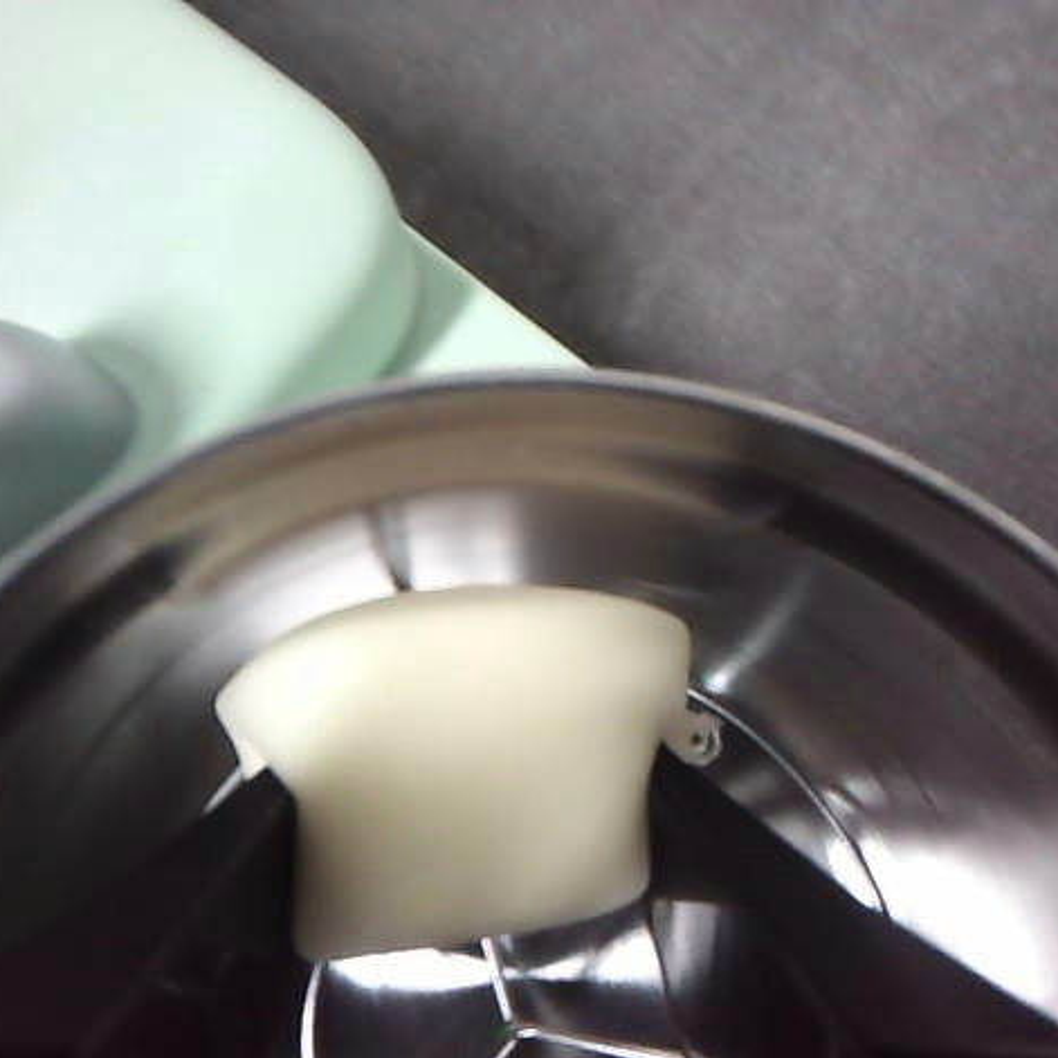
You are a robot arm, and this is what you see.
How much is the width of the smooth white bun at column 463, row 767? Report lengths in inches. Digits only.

1.8

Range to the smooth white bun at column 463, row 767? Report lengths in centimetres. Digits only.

9.8

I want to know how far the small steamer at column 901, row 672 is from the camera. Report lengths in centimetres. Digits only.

10.8

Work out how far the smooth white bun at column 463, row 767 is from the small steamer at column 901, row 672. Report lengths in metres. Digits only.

0.048

